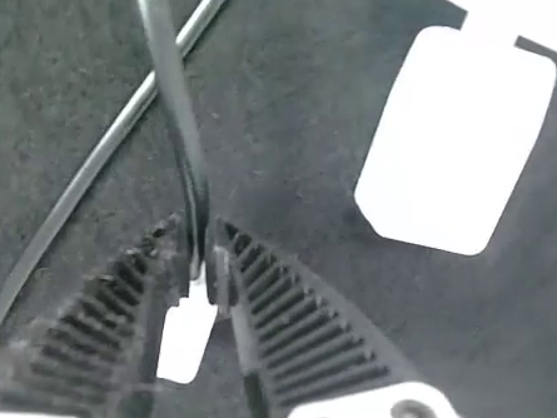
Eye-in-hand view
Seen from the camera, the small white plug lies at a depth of 7 in.
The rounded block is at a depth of 6 in.
